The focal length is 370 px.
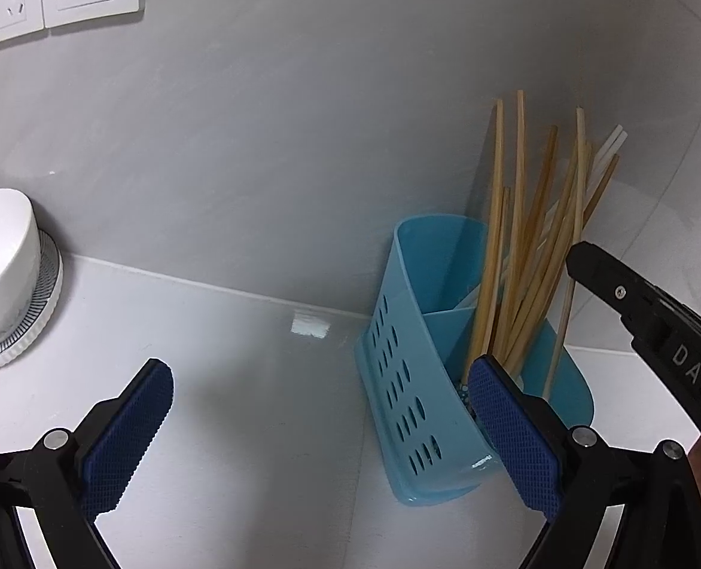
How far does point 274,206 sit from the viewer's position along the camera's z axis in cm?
26.0

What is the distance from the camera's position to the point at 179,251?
0.307 meters

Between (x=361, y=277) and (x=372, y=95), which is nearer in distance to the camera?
(x=372, y=95)

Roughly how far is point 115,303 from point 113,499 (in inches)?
12.58

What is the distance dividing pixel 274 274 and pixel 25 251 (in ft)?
0.791

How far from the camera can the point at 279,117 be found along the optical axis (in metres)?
0.208

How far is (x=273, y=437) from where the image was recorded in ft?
0.965

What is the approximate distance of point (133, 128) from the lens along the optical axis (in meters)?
0.212

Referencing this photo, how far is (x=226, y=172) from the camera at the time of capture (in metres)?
0.240

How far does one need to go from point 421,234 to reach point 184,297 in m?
0.232

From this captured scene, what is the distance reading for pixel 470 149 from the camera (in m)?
0.216

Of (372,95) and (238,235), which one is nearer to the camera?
(372,95)

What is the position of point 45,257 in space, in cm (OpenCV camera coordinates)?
(-31.0, -2.3, 28.2)

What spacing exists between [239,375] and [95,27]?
1.019 feet

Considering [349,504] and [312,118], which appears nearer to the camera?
[312,118]

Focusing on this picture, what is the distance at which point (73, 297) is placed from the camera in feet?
1.025

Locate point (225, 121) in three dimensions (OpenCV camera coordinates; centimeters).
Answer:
(-7.8, -10.5, 21.0)
